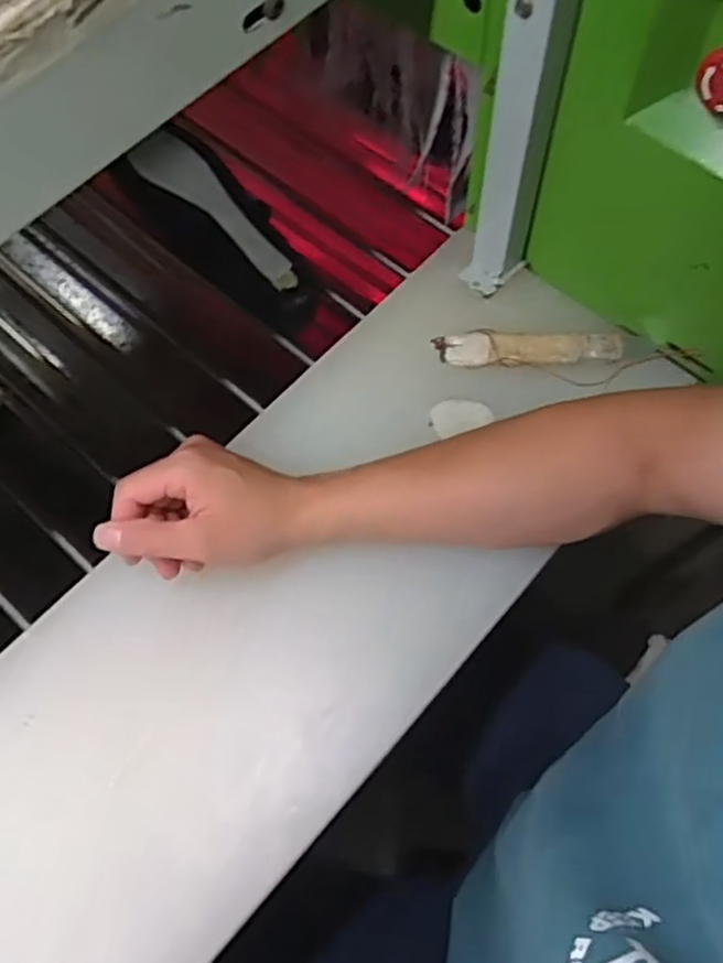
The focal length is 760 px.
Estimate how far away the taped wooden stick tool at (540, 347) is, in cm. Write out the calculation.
Opposite edges: (437, 351), (624, 343)
Real size across the line of sight ≈ 14.9 cm
Size in pixels = √((624 - 437)² + (351 - 343)²) = 187 px
Distance from the camera = focal length · real size / size in pixels = 760 · 14.9 / 187 = 60.6 cm
